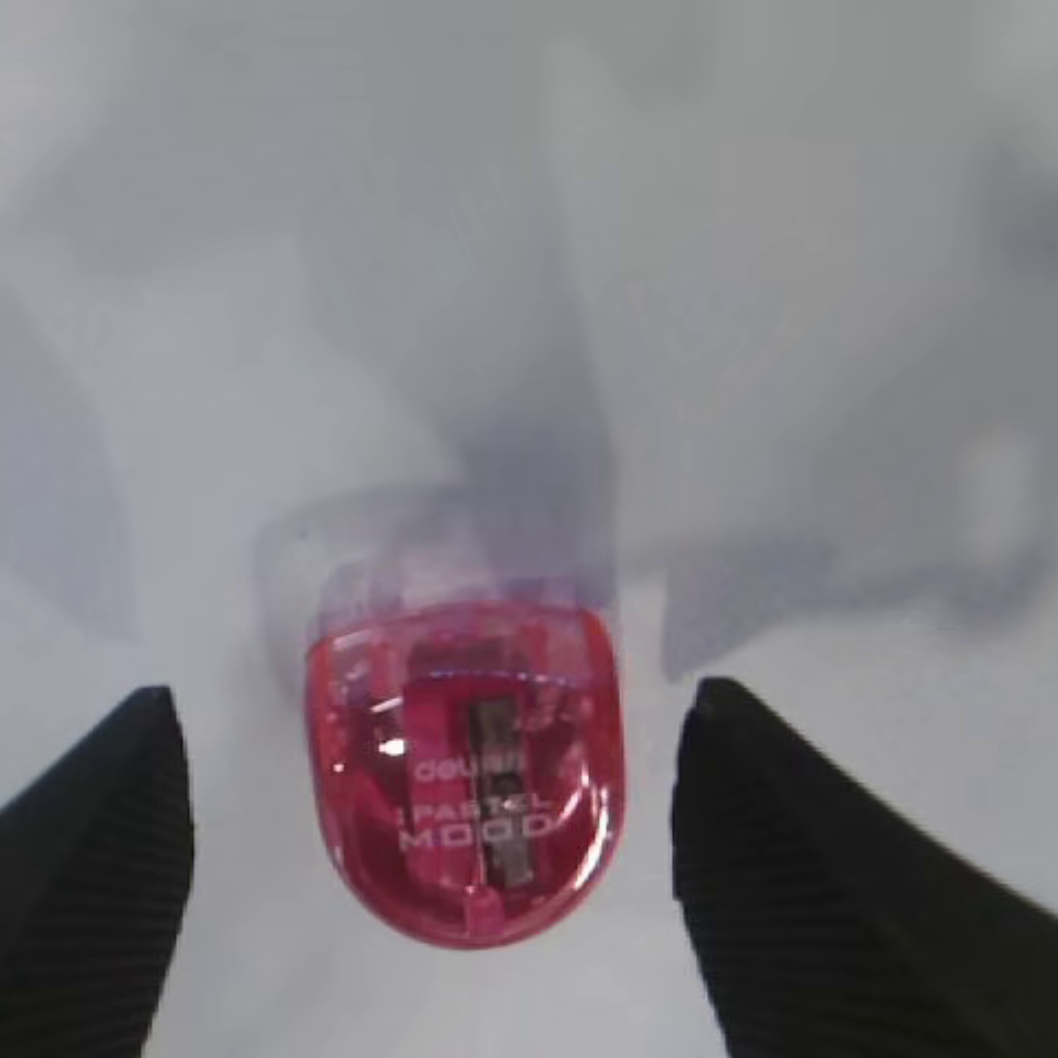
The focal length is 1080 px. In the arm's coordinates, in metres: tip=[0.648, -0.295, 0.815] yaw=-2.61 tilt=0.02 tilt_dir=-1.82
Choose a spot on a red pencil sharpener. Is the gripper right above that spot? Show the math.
Red pencil sharpener: pixel (461, 717)
Spot straight below the gripper: (428, 707)
Offset right in the image ≈ 0.003 m
Offset up in the image ≈ -0.002 m
Image right, in the arm's axes = (cos(yaw), sin(yaw)) = (cos(-2.61), sin(-2.61)) = (-0.862, -0.507)
Image up, in the arm's axes = (-sin(yaw), cos(yaw)) = (0.507, -0.862)
Move = offset right × image right + offset up × image up = 0.003 × (-0.862, -0.507) + (-0.002) × (0.507, -0.862) = (-0.004, 0.000) m
Goal = tip + move = (0.648, -0.295) + (-0.004, 0.000) = (0.644, -0.295) m
Length of the move = √((-0.004)² + 0.000²) = 0.004 m
Lined up (within 0.02 m)? 0.004 < 0.02, so yes
